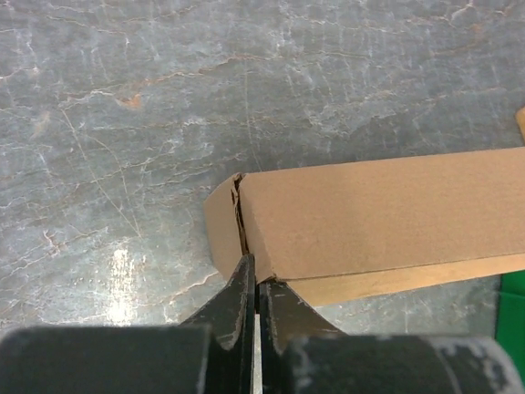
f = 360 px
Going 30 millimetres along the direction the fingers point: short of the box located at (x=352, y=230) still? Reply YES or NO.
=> NO
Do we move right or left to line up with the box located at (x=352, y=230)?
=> right
